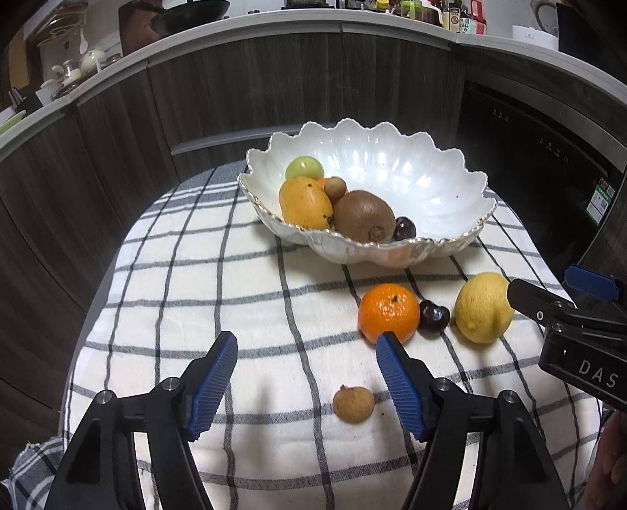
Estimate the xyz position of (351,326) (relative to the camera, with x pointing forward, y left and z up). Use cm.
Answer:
(19.4, -3.1, -5.7)

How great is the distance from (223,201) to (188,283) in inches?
5.71

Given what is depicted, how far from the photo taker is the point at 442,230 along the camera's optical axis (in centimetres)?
25.4

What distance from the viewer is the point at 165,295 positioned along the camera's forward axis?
0.710 feet

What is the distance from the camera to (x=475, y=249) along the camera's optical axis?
9.87 inches

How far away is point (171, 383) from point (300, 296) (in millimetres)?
155

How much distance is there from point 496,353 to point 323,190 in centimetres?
22.1

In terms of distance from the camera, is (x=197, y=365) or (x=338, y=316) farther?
(x=338, y=316)

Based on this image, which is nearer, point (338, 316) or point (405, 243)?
point (405, 243)

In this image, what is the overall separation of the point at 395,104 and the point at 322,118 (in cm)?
24.4

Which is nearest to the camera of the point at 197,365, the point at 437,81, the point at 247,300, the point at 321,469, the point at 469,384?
the point at 197,365

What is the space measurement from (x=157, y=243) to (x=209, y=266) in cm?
10.0

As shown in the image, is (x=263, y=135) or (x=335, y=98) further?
(x=263, y=135)

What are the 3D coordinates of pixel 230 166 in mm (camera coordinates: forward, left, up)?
(411, 146, 159)

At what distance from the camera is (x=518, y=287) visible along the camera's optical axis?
4.42 inches

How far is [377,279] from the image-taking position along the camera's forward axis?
0.747 feet

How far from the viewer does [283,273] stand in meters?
0.236

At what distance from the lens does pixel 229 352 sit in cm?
10.0

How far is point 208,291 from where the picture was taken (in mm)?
221

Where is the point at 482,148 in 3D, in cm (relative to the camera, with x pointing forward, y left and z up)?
(57.7, -51.0, 33.0)

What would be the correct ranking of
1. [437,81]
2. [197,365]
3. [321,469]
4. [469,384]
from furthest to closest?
[437,81] > [469,384] > [321,469] > [197,365]

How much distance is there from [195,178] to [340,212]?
30.4 centimetres

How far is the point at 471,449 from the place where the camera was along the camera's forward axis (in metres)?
0.110
